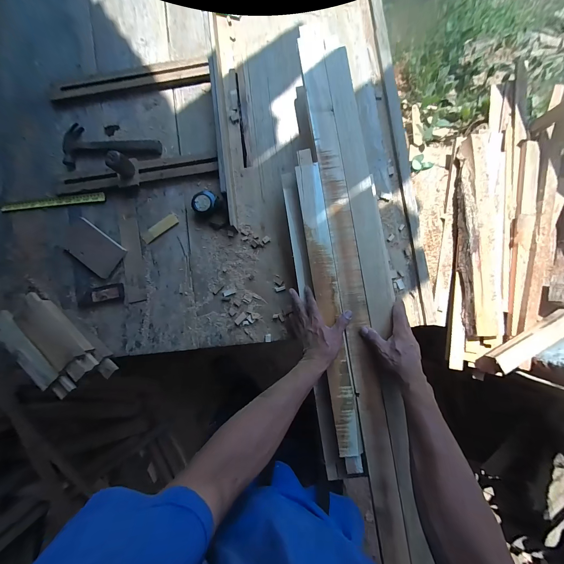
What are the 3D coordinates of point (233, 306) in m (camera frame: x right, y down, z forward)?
(-0.124, 0.062, 0.640)

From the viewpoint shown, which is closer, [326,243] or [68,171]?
[326,243]

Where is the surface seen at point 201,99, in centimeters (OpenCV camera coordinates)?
(-22.5, -51.4, 70.8)

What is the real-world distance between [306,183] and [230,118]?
33.3 centimetres

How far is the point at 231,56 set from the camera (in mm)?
716

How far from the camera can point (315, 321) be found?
1.676 ft

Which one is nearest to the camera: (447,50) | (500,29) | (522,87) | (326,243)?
(326,243)

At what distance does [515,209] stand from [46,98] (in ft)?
4.88

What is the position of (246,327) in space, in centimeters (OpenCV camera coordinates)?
(-8.8, 11.3, 63.3)

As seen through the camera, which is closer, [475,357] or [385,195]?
[385,195]

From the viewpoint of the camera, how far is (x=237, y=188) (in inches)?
26.40

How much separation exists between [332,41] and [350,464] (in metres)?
0.94

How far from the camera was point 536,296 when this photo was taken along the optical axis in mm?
770

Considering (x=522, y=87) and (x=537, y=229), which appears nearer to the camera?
(x=537, y=229)

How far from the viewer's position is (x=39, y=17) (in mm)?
744

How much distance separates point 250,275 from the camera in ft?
2.12

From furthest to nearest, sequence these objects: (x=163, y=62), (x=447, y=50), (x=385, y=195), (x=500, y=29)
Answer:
(x=500, y=29), (x=447, y=50), (x=163, y=62), (x=385, y=195)

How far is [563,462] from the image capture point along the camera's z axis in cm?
83.0

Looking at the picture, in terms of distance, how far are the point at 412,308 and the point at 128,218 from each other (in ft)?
2.55

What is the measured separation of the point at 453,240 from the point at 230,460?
35.85 inches

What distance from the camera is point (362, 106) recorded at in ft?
2.24

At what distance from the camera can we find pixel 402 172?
658mm

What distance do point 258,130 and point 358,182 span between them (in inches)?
13.23
